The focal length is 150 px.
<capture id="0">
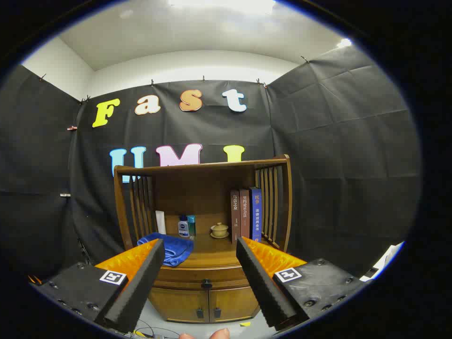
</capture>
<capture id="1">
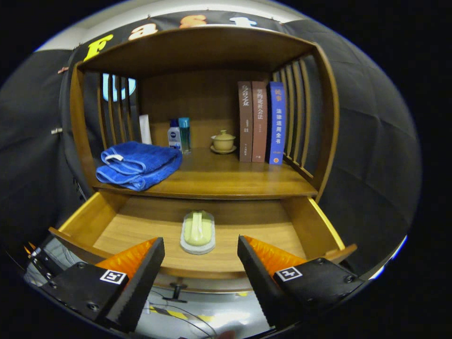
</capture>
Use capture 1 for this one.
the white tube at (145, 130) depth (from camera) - 48 centimetres
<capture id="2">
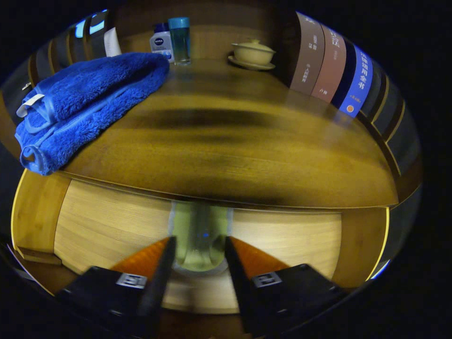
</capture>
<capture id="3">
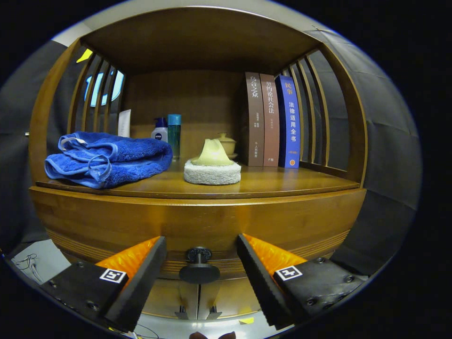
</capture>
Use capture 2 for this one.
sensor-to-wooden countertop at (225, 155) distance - 10 centimetres
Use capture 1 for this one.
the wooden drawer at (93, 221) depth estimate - 24 centimetres
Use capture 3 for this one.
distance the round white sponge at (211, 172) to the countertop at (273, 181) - 9 centimetres
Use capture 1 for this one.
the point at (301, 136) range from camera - 38 centimetres
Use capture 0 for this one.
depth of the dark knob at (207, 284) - 37 centimetres
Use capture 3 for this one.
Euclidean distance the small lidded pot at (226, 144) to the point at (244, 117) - 9 centimetres
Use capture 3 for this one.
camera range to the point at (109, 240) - 11 centimetres
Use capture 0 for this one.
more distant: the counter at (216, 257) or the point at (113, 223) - The point at (113, 223)
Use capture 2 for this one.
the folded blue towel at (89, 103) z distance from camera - 8 centimetres
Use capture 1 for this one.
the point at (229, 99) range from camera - 51 centimetres
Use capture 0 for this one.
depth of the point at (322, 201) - 83 centimetres
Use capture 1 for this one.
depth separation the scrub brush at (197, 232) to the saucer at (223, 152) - 23 centimetres
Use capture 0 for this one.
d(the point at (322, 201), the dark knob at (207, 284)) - 84 centimetres
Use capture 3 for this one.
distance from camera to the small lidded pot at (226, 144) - 39 centimetres
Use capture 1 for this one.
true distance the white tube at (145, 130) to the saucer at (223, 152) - 29 centimetres
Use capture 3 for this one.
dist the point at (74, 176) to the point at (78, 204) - 4 centimetres
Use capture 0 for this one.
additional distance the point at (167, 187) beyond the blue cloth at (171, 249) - 30 centimetres
